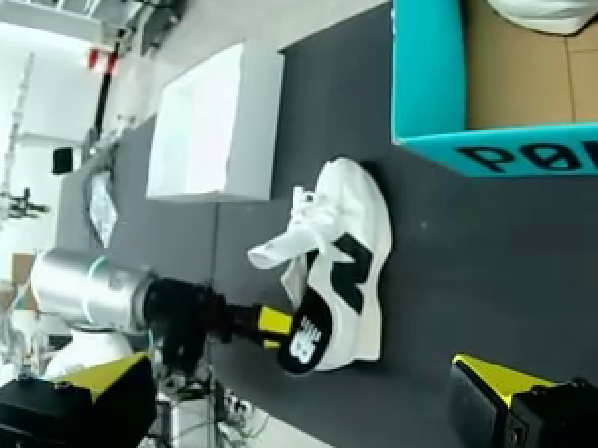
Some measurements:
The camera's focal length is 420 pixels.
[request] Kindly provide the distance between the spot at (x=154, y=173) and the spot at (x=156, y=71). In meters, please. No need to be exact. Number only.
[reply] 3.02
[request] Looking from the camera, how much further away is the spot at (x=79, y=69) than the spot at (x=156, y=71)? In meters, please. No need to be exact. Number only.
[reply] 0.78
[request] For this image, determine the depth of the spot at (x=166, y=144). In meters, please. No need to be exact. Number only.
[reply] 0.98
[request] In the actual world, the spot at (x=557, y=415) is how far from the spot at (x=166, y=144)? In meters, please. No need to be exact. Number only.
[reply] 1.02
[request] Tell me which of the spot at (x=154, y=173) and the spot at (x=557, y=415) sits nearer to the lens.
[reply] spot at (x=557, y=415)
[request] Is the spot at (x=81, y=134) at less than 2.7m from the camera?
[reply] No.
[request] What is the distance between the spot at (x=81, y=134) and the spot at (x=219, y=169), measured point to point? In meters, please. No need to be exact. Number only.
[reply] 4.26
